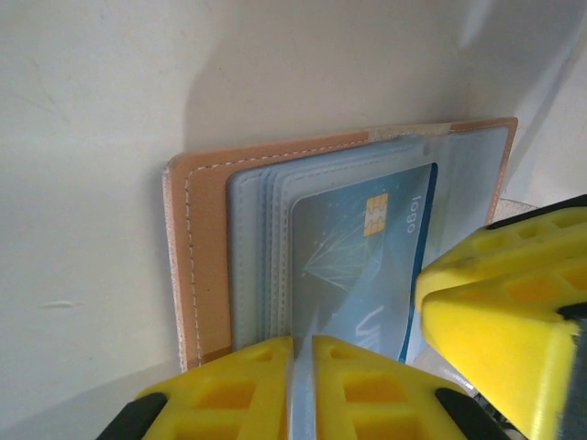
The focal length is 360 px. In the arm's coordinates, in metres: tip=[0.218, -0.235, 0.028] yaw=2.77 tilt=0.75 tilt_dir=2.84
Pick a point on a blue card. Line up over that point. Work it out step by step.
Blue card: at (358, 257)
Where the gripper would land: (296, 351)
Offset right in the picture: about 0.022 m
Offset up in the picture: about 0.019 m
Picture right, in the arm's axes = (cos(yaw), sin(yaw)) = (cos(2.77), sin(2.77)) = (-0.932, 0.363)
Picture up, in the arm's axes = (-sin(yaw), cos(yaw)) = (-0.363, -0.932)
Move = offset right * picture right + offset up * picture up = 0.022 * (-0.932, 0.363) + 0.019 * (-0.363, -0.932) = (-0.027, -0.010) m
Goal = tip + move = (0.218, -0.235) + (-0.027, -0.010) = (0.191, -0.245) m
Distance to move = sqrt((-0.027)^2 + (-0.010)^2) = 0.029 m
Lined up before moving (within 0.02 m)? 0.029 >= 0.02, so no
